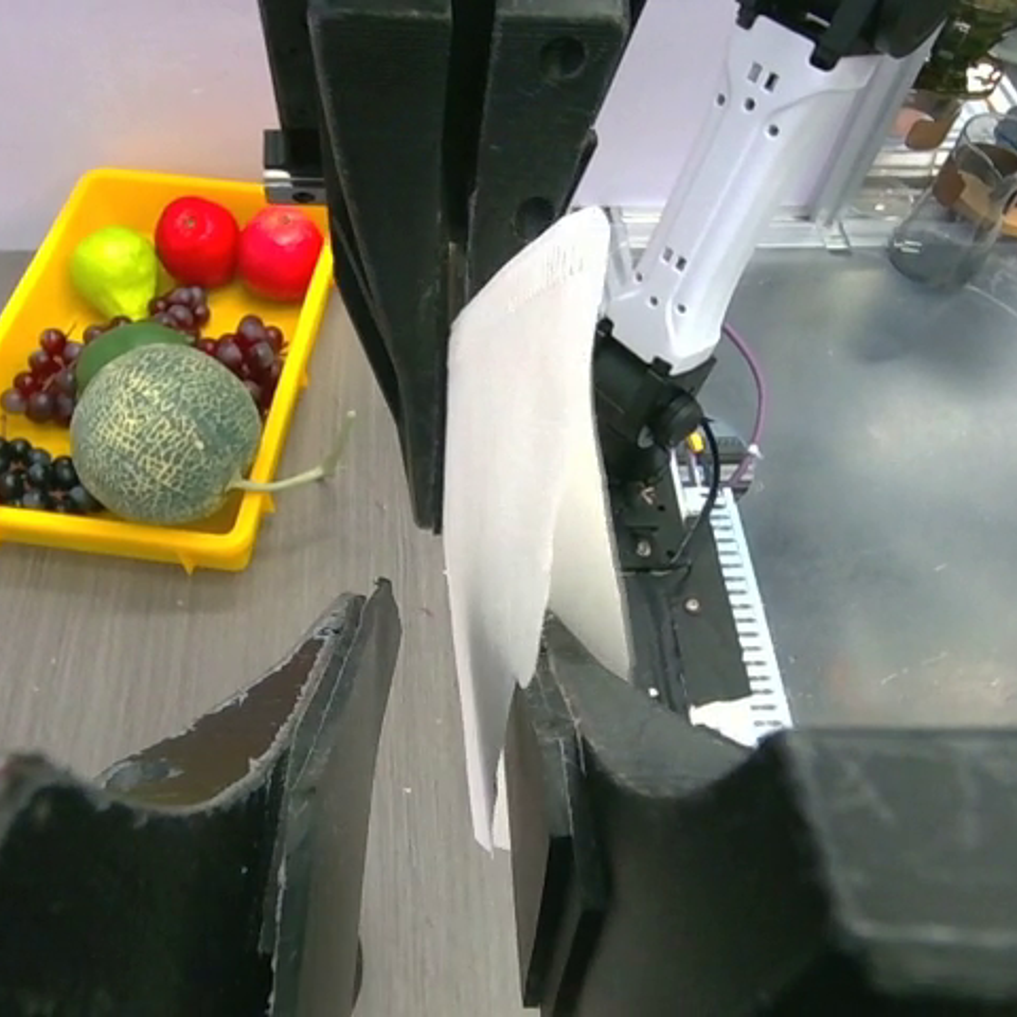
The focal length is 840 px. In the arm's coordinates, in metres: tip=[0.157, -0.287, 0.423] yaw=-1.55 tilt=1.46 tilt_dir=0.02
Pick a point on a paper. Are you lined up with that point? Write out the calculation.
Paper: at (505, 528)
Going straight down, the gripper lands at: (453, 925)
Gap right in the image ≈ 0.010 m
Gap up in the image ≈ 0.000 m
Image right, in the arm's axes = (cos(yaw), sin(yaw)) = (cos(-1.55), sin(-1.55)) = (0.021, -1.000)
Image up, in the arm's axes = (-sin(yaw), cos(yaw)) = (1.000, 0.021)
Move = gap right × image right + gap up × image up = 0.010 × (0.021, -1.000) + 0.000 × (1.000, 0.021) = (0.000, -0.010) m
New position = tip + move = (0.157, -0.287) + (0.000, -0.010) = (0.157, -0.297) m
Distance to move = √(0.000² + (-0.010)²) = 0.010 m
Lined up (within 0.02 m)? 0.010 < 0.02, so yes
